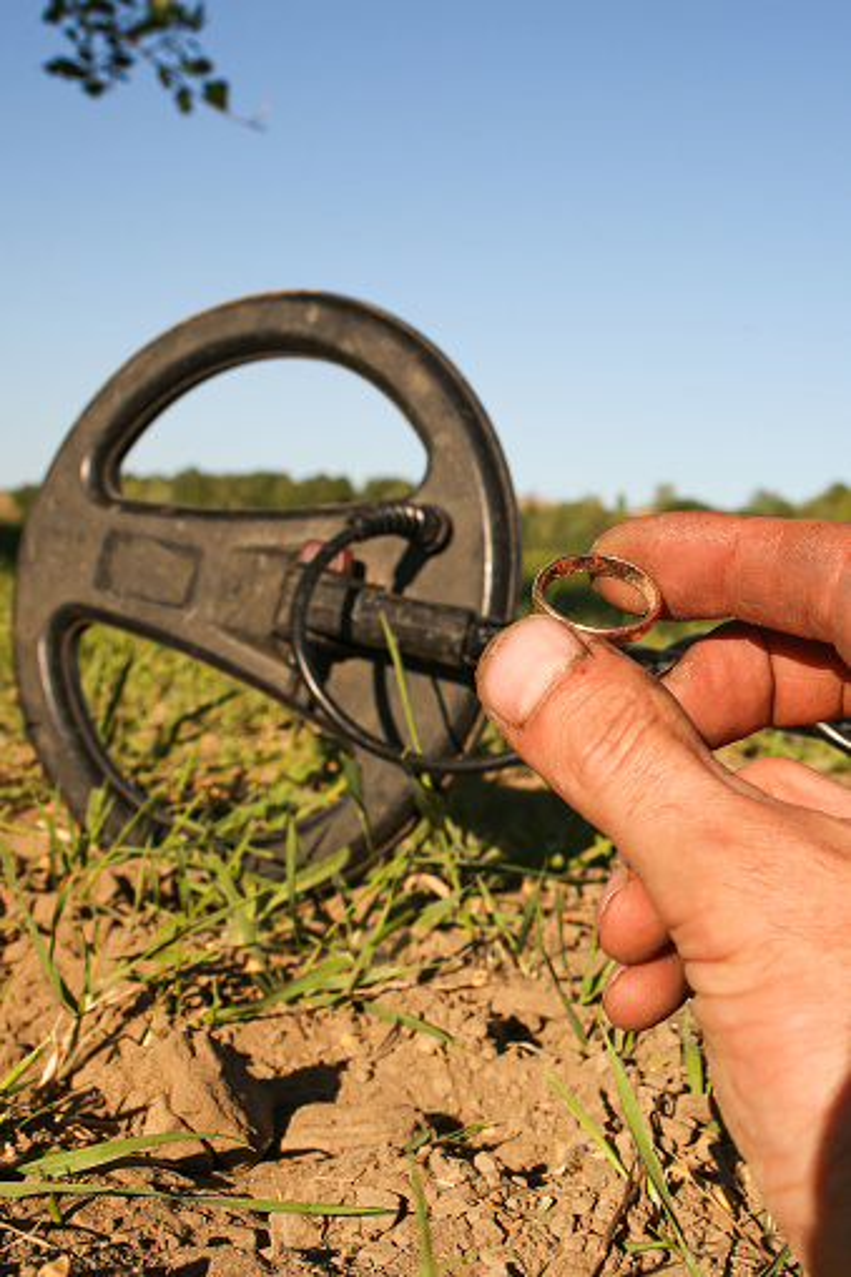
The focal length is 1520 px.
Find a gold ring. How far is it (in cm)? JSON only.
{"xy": [601, 570], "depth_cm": 25.3}
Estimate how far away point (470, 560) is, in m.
0.335
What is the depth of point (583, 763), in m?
0.210
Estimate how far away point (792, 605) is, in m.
0.249
